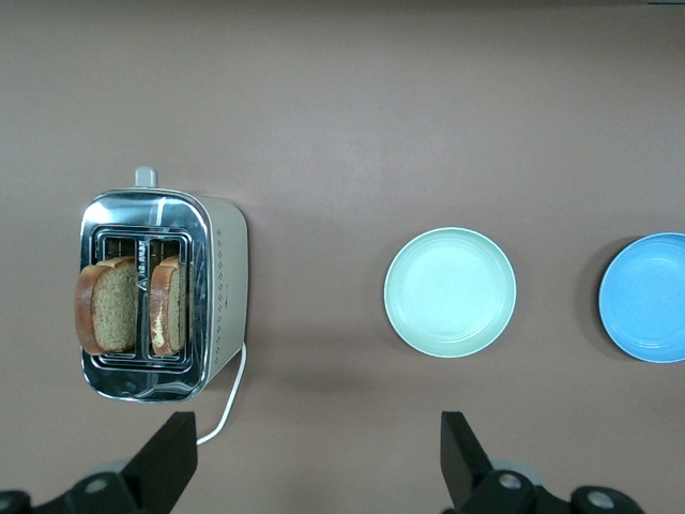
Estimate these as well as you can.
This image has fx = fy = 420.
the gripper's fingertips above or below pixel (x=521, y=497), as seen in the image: above
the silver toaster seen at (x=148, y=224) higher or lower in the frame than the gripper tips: higher
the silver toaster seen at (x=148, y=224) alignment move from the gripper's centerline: 21.2 cm to the left / 7.8 cm up
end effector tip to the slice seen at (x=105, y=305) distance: 37.8 cm
